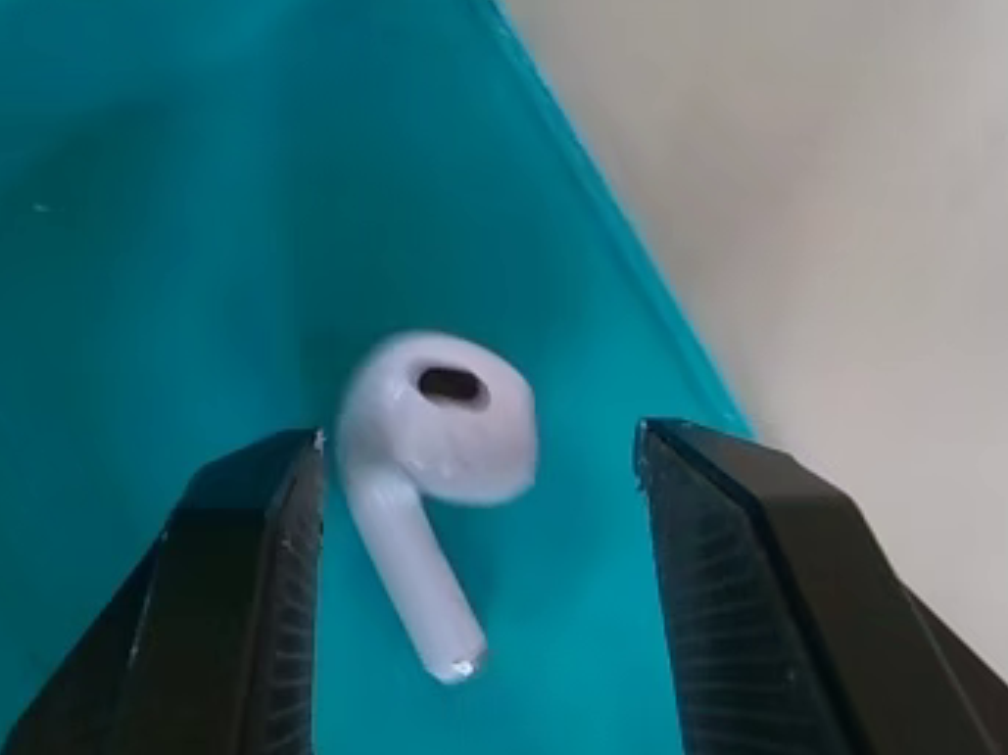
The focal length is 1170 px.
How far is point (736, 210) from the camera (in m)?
0.121
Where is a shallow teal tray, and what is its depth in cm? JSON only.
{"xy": [83, 236], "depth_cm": 11.4}
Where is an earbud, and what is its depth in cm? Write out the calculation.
Pixel: (436, 424)
Endpoints: (394, 601), (466, 341)
Apparent size = sqrt((466 - 394)^2 + (601 - 341)^2) = 270 px
Real size: about 2.5 cm
Depth = focal length * real size / apparent size = 1170 * 2.5 / 270 = 10.8 cm
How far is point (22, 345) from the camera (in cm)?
11.4
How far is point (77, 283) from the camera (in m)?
0.114
